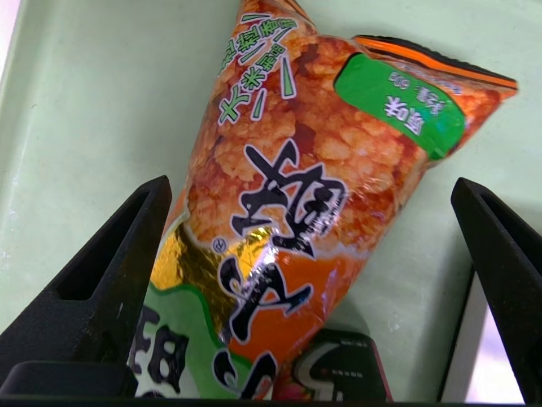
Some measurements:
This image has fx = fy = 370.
In this photo, does the green tray @ x=55, y=113 lie less than 0.2 m from the point the shot was taken from? Format: JSON
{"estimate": true}
From the camera, how far is the snack bag @ x=304, y=186 (metres)? Format: JSON
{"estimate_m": 0.103}
how far away is the point at x=86, y=25 from the camera in this shot
(in metres) Format: JSON
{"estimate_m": 0.160}
Report the point-to-point distance between the snack bag @ x=304, y=186 and the green tray @ x=55, y=113. (in metres) Format: JSON
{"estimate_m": 0.130}
Estimate the distance from the camera to the point at x=519, y=370. (in metres) Format: JSON
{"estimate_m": 0.080}
What's the camera's distance to the point at x=189, y=290 (metres)? Format: JSON
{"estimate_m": 0.110}
